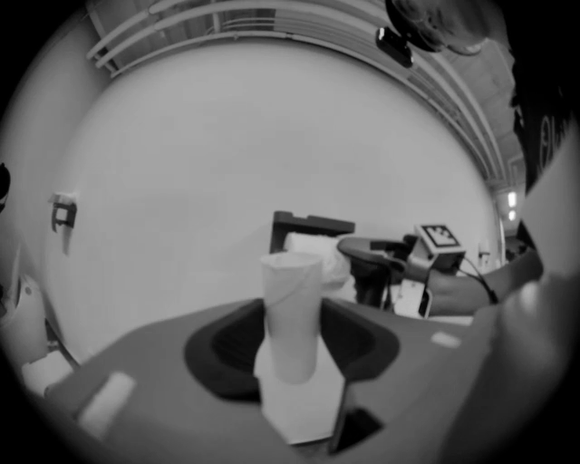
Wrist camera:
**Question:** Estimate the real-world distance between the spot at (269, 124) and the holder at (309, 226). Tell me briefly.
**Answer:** About 36.7 cm apart.

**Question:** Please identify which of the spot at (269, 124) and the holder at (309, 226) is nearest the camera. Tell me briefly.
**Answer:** Should be the holder at (309, 226).

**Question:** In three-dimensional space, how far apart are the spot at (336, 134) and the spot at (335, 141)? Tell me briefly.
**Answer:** I get 3.8 cm.

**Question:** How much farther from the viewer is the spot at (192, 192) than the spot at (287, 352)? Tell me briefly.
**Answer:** 22.7 cm farther.

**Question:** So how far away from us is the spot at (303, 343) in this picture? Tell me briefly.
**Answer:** 8.2 cm.

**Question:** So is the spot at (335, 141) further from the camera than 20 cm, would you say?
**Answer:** Yes

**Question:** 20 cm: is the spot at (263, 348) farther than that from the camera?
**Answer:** Yes

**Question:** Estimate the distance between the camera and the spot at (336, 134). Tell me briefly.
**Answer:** 40.0 cm or so.

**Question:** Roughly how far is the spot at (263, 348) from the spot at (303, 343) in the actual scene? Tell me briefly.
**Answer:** It comes to 30.7 cm.

